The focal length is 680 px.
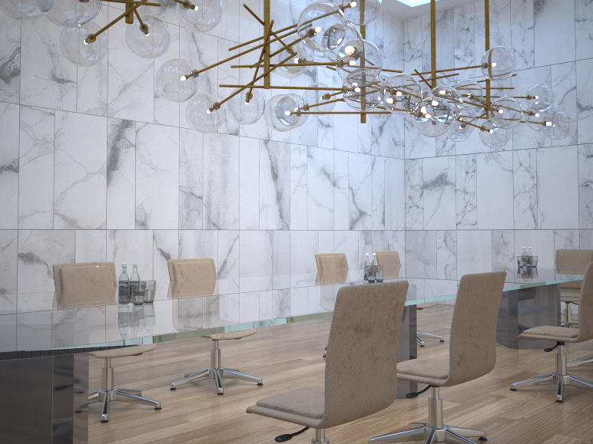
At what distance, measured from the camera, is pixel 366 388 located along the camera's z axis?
288 centimetres

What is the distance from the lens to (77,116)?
7265mm

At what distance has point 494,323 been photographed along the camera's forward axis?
378cm

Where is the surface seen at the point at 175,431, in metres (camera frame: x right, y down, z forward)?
(-0.74, 1.28, 4.18)

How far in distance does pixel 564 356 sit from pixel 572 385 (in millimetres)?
218

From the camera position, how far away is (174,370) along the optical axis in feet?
19.7

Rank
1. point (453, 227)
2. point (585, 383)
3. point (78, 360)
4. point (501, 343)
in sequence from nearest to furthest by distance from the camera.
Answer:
point (78, 360)
point (585, 383)
point (501, 343)
point (453, 227)

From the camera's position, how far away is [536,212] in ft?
34.1

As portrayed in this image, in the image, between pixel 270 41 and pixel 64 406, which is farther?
pixel 270 41

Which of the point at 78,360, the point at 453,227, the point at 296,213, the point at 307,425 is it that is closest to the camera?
the point at 307,425

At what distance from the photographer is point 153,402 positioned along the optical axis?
469 centimetres

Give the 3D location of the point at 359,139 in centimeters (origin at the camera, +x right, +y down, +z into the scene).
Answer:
(103, -135, 1103)

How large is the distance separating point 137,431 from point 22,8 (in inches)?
99.1

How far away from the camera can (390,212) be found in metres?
11.6

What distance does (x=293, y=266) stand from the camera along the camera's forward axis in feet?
32.1

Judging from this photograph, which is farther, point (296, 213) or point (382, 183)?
point (382, 183)

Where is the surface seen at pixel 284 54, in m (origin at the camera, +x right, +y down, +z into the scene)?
(-0.09, -1.21, 4.91)

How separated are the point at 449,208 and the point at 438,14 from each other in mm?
3335

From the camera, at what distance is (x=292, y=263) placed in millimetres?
9771

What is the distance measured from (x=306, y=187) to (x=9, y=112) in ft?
14.7

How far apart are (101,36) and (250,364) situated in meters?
3.37

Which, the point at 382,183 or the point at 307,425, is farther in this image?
the point at 382,183

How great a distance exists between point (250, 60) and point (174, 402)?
18.2ft
